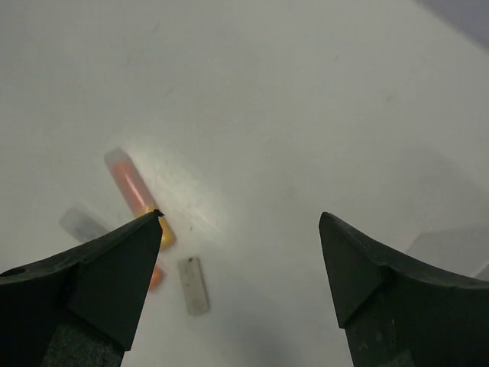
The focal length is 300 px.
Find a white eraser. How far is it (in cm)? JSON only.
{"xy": [189, 265], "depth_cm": 31.4}
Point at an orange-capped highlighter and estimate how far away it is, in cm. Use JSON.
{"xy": [136, 194], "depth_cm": 31.6}
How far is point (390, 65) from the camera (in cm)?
38.4
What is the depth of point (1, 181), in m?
0.324
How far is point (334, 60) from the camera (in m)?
0.382
